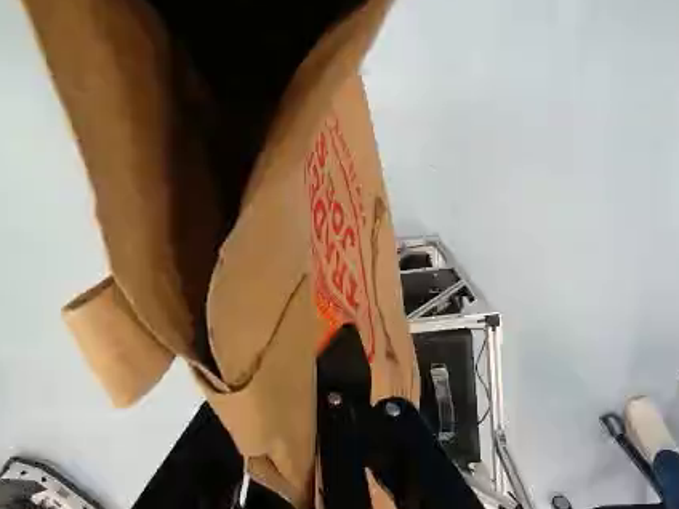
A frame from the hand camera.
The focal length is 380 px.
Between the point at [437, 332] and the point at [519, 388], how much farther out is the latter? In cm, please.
68 cm
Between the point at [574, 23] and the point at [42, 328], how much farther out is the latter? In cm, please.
38 cm
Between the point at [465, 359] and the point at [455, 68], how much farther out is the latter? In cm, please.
31 cm
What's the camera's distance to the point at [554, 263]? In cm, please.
126 cm
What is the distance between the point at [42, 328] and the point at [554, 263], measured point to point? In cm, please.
188 cm
